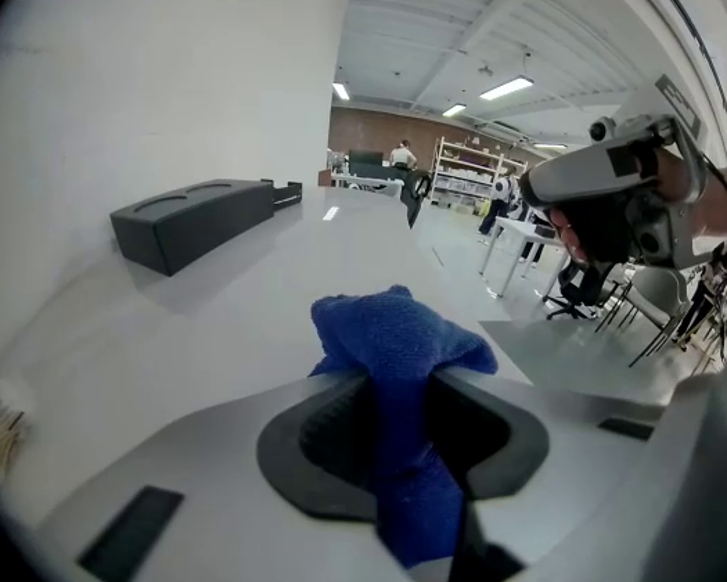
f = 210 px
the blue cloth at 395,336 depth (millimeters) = 96
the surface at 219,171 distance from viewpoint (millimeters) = 467
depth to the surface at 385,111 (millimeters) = 3799
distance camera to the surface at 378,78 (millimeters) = 2687
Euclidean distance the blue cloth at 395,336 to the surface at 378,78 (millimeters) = 4677
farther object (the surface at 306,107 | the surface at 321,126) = surface at 321,126
